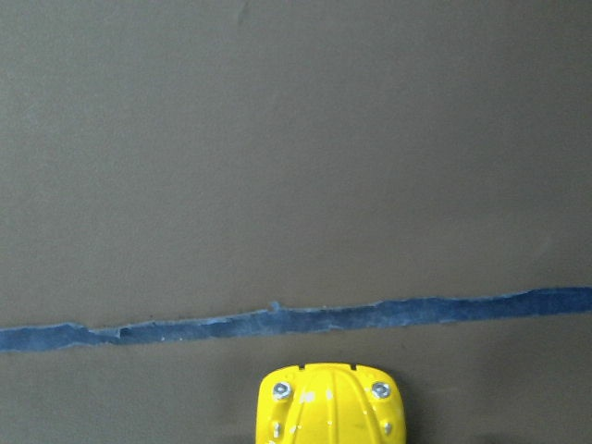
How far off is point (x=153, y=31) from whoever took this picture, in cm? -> Point (x=153, y=31) sits about 14.8 centimetres away.
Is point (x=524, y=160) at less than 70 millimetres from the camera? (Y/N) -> N.
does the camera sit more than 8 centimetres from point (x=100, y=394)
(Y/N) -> Y.
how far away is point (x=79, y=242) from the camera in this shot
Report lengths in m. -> The depth is 0.151 metres.
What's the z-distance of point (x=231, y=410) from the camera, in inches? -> I'd say 6.1 inches.
